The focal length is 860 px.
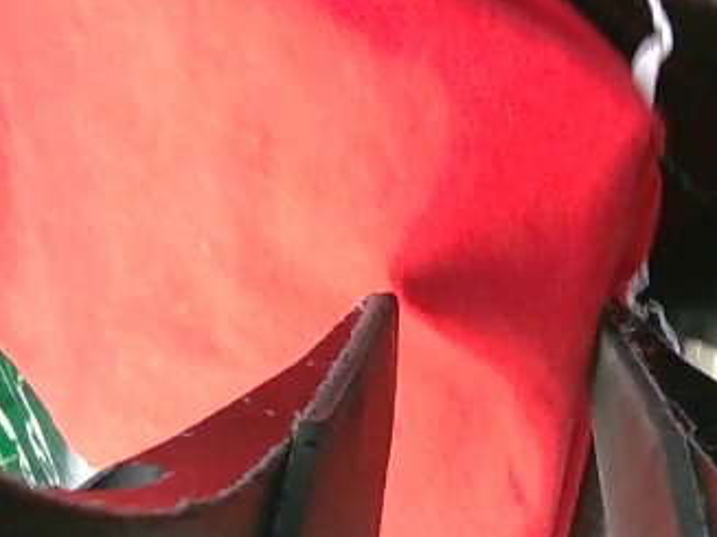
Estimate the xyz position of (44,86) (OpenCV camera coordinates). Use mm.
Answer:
(-86, -51, 252)

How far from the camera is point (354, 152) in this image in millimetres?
160

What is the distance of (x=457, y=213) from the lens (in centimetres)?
14.7

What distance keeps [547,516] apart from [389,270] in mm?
56

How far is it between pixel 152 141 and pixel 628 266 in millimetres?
125

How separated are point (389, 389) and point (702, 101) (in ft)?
0.213

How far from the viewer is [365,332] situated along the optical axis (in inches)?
4.89

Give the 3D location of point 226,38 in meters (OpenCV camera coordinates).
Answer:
(-0.026, -0.046, 0.175)

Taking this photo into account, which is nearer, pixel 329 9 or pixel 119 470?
pixel 119 470

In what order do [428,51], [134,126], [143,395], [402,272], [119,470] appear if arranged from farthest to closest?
[143,395]
[134,126]
[402,272]
[428,51]
[119,470]

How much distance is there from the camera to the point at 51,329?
317 millimetres

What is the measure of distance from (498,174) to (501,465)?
0.061 meters

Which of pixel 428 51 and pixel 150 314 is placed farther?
pixel 150 314

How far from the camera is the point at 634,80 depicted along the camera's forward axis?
12.9 cm

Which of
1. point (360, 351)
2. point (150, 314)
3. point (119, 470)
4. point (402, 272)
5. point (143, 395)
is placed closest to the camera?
point (119, 470)

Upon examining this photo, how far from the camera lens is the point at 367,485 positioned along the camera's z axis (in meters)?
0.115

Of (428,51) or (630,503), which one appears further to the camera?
(428,51)

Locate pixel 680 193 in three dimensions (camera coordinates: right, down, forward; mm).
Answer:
(51, -12, 131)

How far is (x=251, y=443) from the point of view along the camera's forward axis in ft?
0.287

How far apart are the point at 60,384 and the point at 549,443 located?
0.730ft

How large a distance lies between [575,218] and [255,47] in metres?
0.074

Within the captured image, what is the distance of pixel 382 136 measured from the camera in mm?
152

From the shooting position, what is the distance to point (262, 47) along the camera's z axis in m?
0.167
